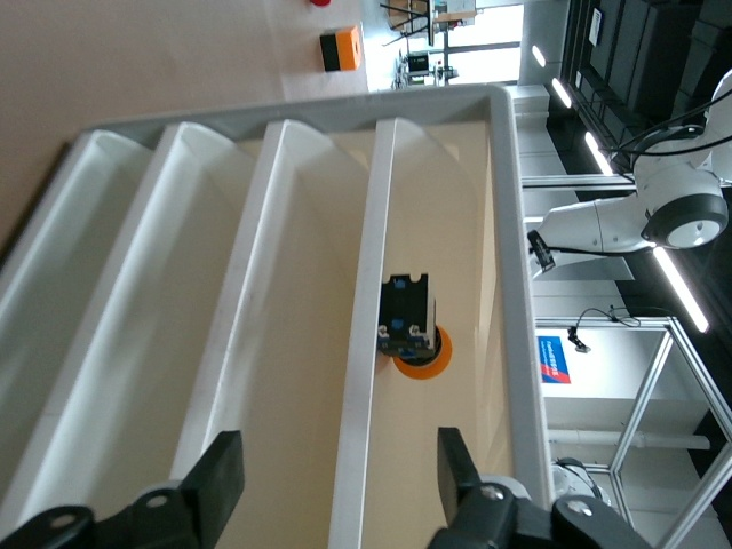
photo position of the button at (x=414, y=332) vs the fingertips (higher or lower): Higher.
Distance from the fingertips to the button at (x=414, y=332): 8 centimetres.
